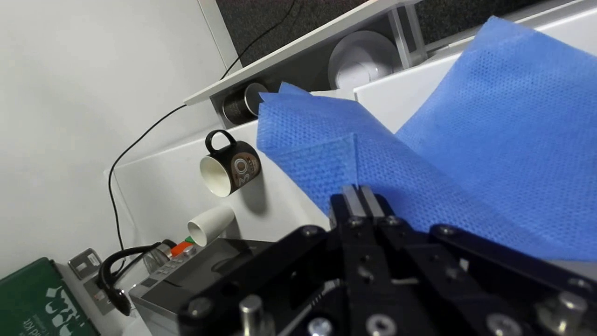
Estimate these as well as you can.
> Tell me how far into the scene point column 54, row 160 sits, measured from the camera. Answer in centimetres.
about 111.5 cm
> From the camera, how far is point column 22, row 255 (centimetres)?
about 103.3 cm
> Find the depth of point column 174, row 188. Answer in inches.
about 37.3 in
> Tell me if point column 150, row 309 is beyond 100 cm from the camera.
no
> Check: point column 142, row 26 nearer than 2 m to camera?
yes
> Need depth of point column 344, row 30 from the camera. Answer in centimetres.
about 52.6 cm
